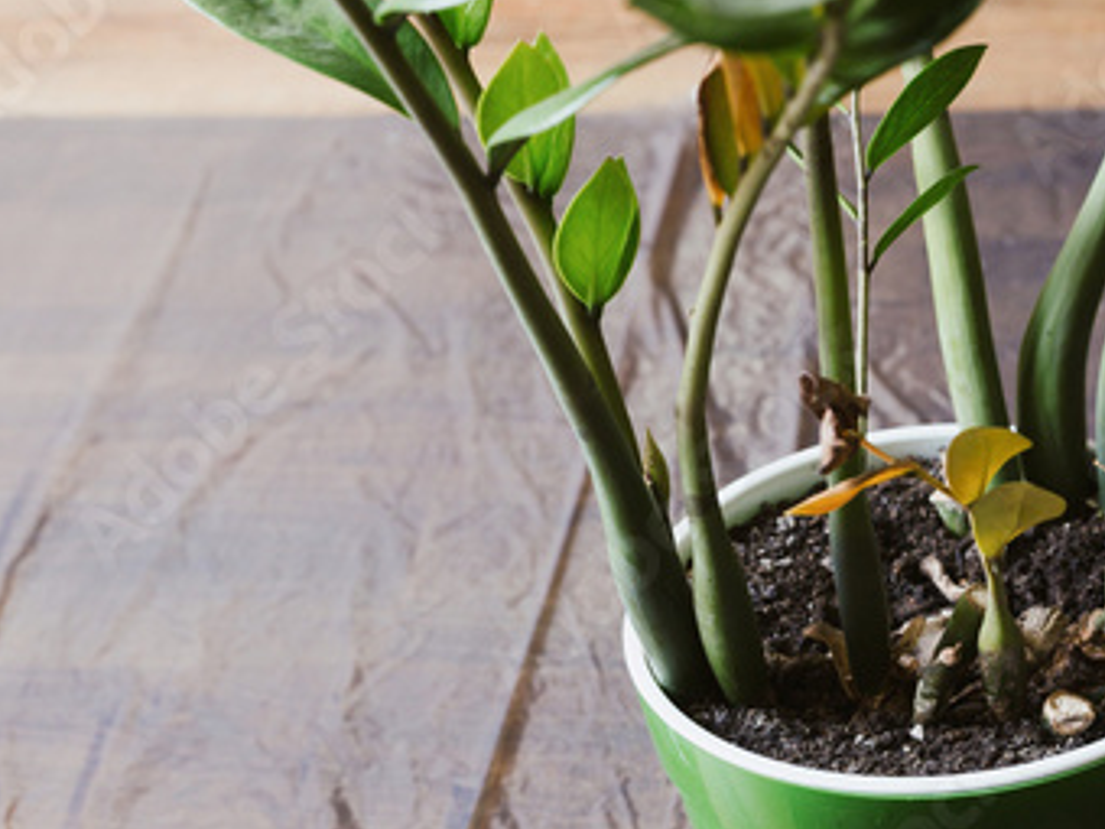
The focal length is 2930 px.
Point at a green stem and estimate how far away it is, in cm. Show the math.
Location: (690, 427)
Endpoints: (729, 700), (833, 17)
Size in the image = √((833 − 729)² + (700 − 17)²) = 691 px
True size ≈ 19.6 cm
Distance = focal length × true size / size in the image = 2930 × 19.6 / 691 = 83.1 cm
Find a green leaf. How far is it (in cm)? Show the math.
Location: (576, 95)
Endpoints: (489, 144), (684, 40)
Size in the image = √((684 − 489)² + (144 − 40)²) = 221 px
True size ≈ 5.2 cm
Distance = focal length × true size / size in the image = 2930 × 5.2 / 221 = 68.9 cm
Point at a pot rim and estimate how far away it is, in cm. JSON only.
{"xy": [924, 781], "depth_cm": 79.7}
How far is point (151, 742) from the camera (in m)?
1.08
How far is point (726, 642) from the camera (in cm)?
83.7
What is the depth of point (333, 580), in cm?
114.6
